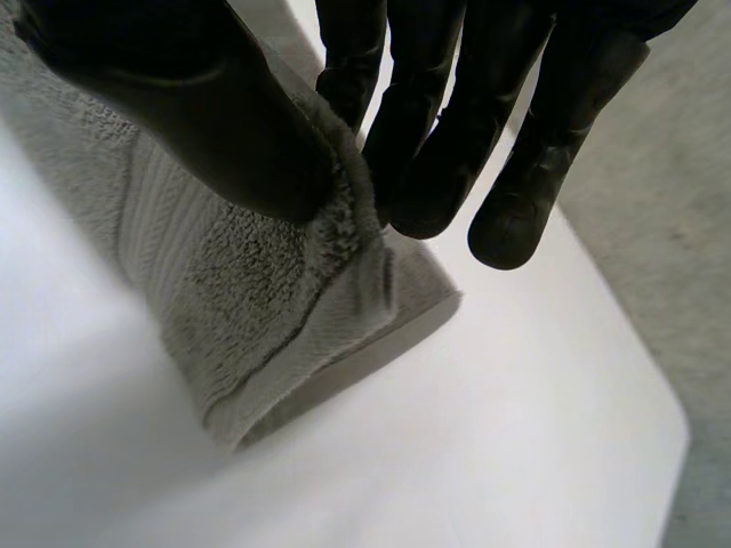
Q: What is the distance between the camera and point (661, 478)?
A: About 50.2 cm
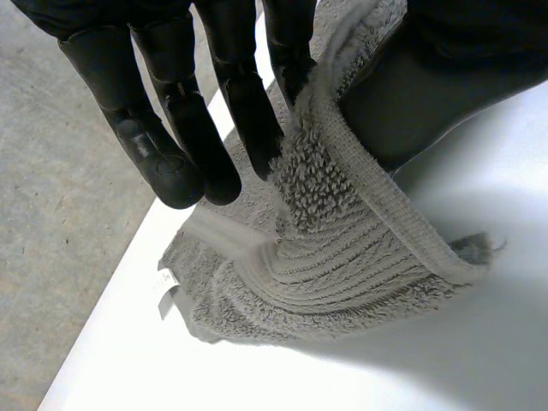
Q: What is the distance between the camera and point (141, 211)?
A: About 68.3 cm
